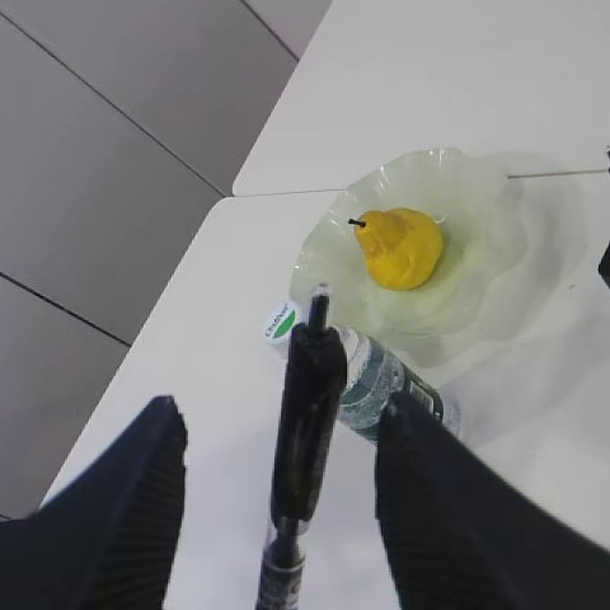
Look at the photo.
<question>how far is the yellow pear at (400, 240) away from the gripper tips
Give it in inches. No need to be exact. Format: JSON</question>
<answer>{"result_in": 17}</answer>
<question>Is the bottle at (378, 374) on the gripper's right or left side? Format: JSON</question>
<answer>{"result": "right"}</answer>
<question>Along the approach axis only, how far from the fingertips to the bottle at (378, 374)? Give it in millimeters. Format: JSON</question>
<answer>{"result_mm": 239}</answer>
